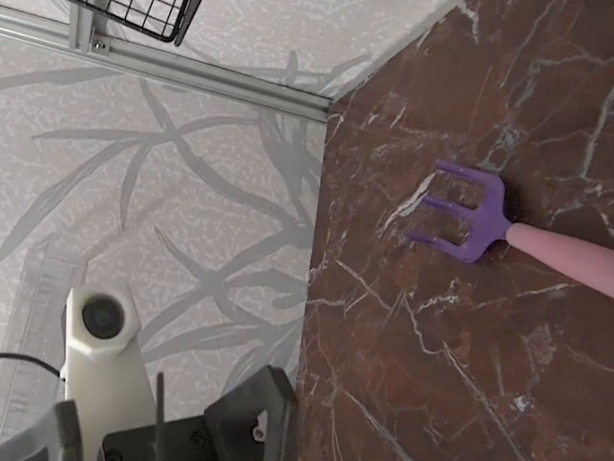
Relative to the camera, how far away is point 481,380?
48.6 centimetres

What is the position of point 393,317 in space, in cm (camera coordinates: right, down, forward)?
(7.8, 8.2, 60.5)

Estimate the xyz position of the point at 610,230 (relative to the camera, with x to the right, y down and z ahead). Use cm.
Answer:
(18.4, -0.1, 41.8)

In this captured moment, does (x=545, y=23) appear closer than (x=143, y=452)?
No

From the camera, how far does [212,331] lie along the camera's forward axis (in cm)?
80.3

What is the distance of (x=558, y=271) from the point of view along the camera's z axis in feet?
1.399

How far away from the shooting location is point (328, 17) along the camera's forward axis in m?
0.708

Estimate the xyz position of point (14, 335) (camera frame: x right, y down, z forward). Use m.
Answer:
(-0.400, 0.137, 0.678)

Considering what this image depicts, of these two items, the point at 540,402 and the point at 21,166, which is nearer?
the point at 540,402

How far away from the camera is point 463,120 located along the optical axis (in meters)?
0.572

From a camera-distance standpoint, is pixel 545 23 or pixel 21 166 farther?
pixel 21 166

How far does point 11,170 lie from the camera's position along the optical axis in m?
0.702

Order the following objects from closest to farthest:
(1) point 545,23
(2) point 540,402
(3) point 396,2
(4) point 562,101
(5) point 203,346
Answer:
(2) point 540,402
(4) point 562,101
(1) point 545,23
(3) point 396,2
(5) point 203,346

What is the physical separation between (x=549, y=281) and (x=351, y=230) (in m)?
0.295

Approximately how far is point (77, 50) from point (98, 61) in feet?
0.146

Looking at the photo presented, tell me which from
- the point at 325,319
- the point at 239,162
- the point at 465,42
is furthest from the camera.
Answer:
the point at 239,162

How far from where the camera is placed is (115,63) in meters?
0.784

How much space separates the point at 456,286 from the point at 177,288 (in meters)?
0.406

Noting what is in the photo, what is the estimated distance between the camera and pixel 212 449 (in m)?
0.243

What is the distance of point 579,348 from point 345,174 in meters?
0.396

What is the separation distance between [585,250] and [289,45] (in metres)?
0.483

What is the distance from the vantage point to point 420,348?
557 millimetres

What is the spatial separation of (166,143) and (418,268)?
418mm
